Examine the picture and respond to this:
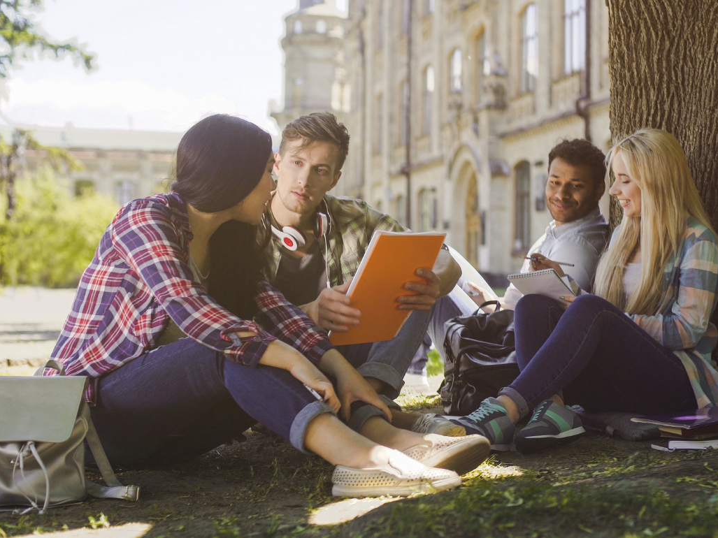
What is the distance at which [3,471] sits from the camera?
90.9 inches

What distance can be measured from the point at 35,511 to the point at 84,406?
0.35 metres

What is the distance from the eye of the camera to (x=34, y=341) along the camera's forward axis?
9.27 metres

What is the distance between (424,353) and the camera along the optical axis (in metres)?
5.43

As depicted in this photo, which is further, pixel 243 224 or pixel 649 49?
pixel 649 49

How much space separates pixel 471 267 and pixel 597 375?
2.11 m

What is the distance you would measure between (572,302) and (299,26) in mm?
48987

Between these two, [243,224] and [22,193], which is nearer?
[243,224]

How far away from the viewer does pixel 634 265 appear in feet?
11.7

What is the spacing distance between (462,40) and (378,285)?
22603 mm

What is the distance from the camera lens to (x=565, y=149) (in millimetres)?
4288

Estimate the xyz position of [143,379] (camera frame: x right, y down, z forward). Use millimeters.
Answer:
(-734, 378, 2557)

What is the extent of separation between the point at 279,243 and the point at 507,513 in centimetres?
214

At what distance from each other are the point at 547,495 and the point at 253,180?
1.55 meters

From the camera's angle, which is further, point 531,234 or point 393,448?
point 531,234

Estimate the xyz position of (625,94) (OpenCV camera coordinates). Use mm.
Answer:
(1504, -985, 4215)

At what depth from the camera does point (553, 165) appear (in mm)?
4327

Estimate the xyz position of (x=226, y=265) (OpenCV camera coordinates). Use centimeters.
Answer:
(-53, -2, 301)

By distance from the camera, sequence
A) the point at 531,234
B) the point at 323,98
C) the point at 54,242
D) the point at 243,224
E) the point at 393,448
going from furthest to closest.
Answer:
the point at 323,98 > the point at 54,242 > the point at 531,234 > the point at 243,224 > the point at 393,448

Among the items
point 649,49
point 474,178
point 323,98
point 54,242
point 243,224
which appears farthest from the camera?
point 323,98

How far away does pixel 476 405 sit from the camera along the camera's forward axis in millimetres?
3648

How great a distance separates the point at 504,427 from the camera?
9.85ft

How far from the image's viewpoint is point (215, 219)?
2.94 metres
